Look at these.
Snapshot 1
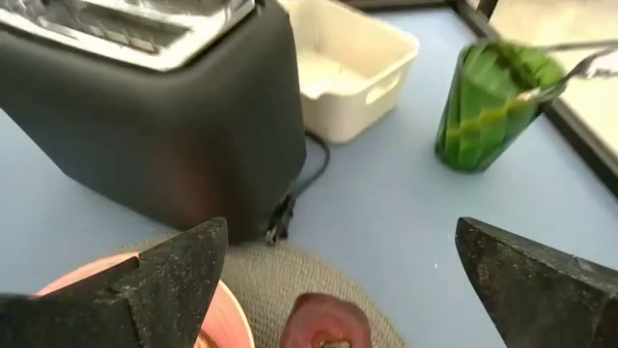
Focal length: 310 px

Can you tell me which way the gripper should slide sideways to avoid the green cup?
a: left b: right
a
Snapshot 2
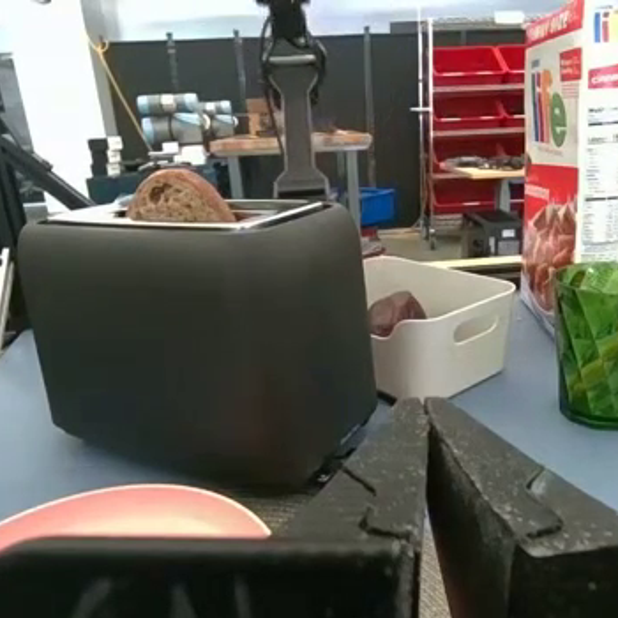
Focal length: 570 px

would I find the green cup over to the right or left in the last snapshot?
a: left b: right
b
